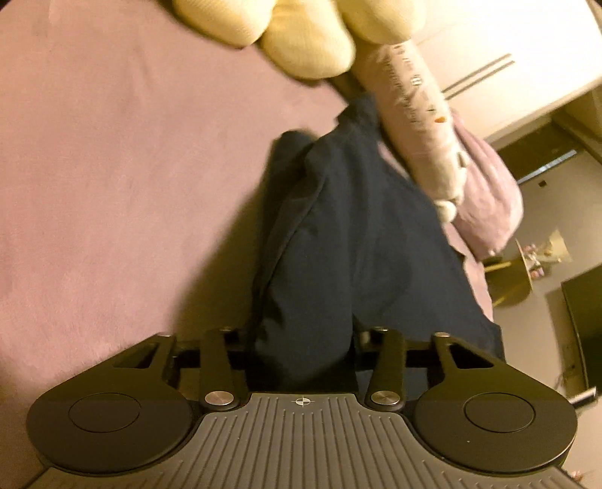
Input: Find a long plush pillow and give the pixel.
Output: (x=418, y=109)
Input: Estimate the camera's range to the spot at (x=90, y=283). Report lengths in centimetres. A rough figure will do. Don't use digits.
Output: Eleven centimetres
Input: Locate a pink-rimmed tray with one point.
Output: Not found
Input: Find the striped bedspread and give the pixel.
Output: No striped bedspread in this image
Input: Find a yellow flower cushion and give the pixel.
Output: (x=301, y=41)
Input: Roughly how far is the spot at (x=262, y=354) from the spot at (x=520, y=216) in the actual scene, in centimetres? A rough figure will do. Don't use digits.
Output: One hundred two centimetres
